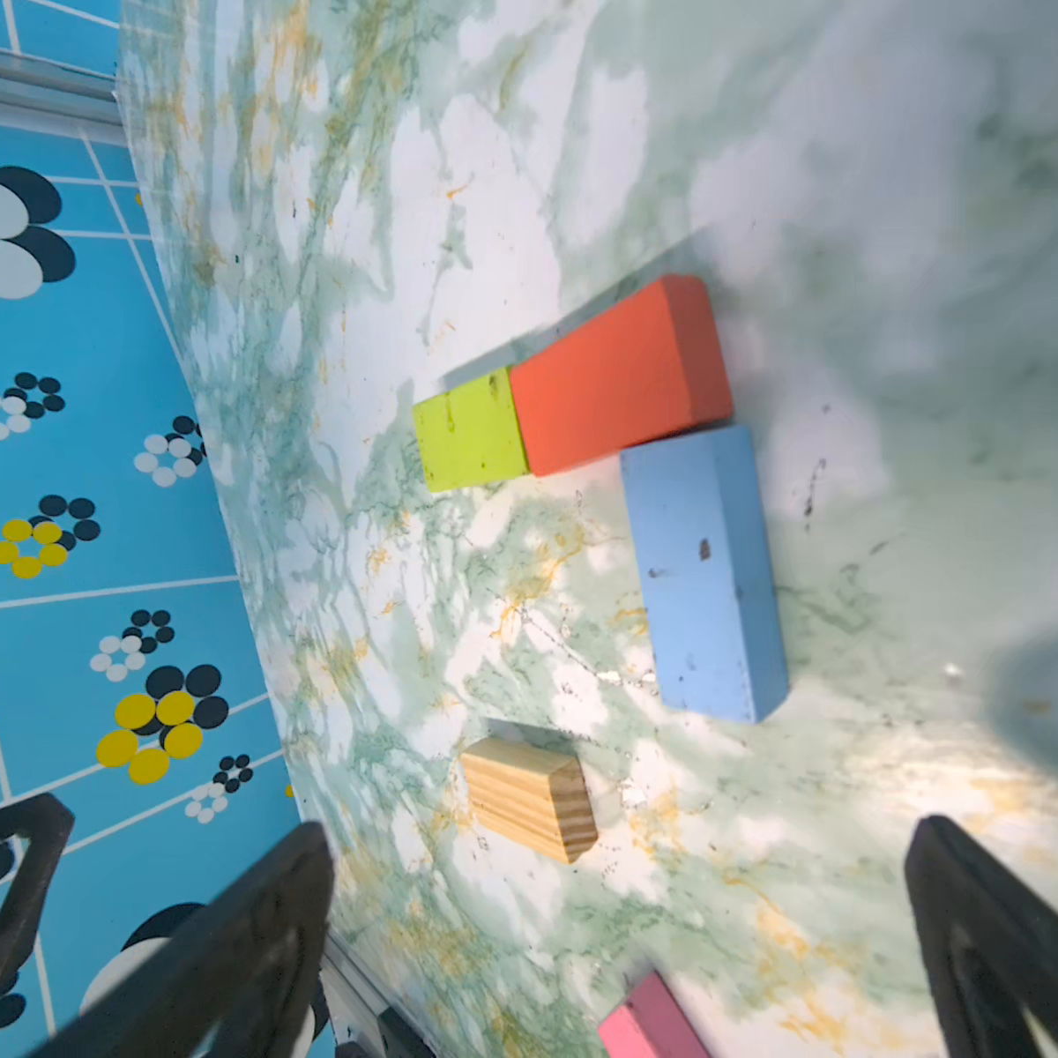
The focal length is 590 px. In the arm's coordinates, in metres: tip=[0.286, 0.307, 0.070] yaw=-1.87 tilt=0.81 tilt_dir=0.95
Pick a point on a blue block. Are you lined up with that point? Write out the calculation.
Blue block: at (705, 569)
Where the gripper would land if it went straight down: (786, 712)
Offset right in the image ≈ -0.013 m
Offset up in the image ≈ 0.032 m
Image right, in the arm's axes = (cos(yaw), sin(yaw)) = (cos(-1.87), sin(-1.87)) = (-0.295, -0.956)
Image up, in the arm's axes = (-sin(yaw), cos(yaw)) = (0.956, -0.295)
Move = offset right * image right + offset up * image up = -0.013 * (-0.295, -0.956) + 0.032 * (0.956, -0.295) = (0.034, 0.003) m
Target = tip + move = (0.286, 0.307) + (0.034, 0.003) = (0.320, 0.310) m
Length of the move = sqrt(0.034^2 + 0.003^2) = 0.034 m
Lined up (within 0.02 m)? 0.034 >= 0.02, so no
